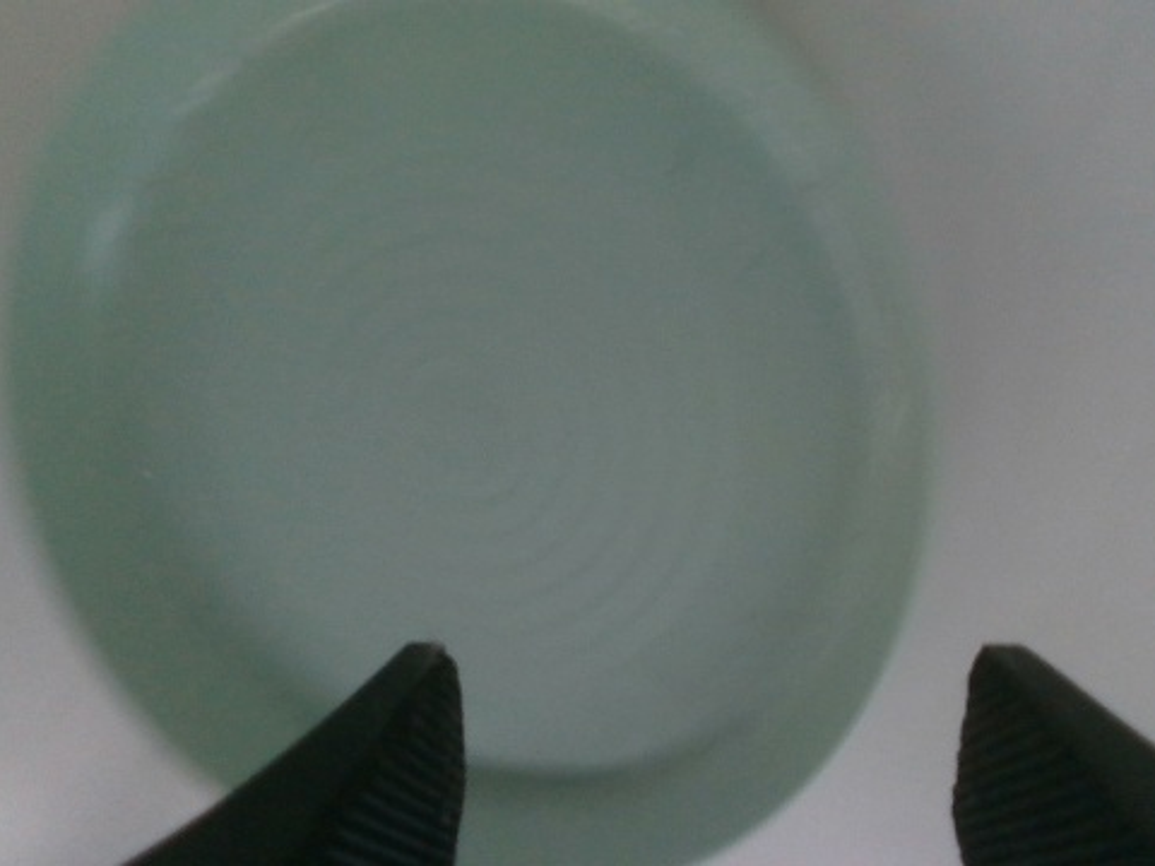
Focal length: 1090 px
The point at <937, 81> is 0.0 inches above the tabletop.
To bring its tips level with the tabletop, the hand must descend 3.8 inches.
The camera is 7.9 inches above the tabletop.
